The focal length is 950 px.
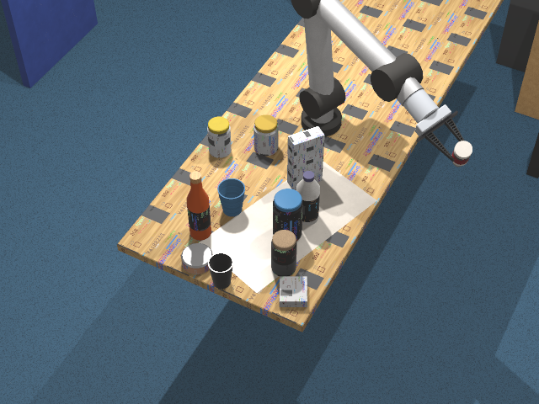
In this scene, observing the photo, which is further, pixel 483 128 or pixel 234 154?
pixel 483 128

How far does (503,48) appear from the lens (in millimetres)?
4150

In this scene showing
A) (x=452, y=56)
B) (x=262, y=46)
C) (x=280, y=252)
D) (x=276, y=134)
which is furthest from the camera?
(x=262, y=46)

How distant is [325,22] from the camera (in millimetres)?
2554

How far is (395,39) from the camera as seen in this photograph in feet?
10.38

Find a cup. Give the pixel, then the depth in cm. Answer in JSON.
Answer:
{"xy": [232, 196], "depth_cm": 267.1}

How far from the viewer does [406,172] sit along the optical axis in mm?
3790

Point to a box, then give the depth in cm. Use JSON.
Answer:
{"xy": [305, 155], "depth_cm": 262.8}

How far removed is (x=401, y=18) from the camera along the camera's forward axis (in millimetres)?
3236

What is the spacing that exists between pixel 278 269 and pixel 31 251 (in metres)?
1.39

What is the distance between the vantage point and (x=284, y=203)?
8.175ft

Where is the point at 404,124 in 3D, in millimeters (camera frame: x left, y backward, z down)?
(-414, -2898, -239)

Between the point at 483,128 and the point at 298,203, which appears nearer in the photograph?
the point at 298,203

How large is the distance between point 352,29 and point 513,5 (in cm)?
171.1

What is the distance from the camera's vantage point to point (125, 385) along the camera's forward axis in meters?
3.16

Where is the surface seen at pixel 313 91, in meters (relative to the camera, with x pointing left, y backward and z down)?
(-0.130, -2.770, -0.324)

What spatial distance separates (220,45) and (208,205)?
6.362ft

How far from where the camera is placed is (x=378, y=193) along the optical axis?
271.2 centimetres

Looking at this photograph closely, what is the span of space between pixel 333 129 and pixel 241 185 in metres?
0.39
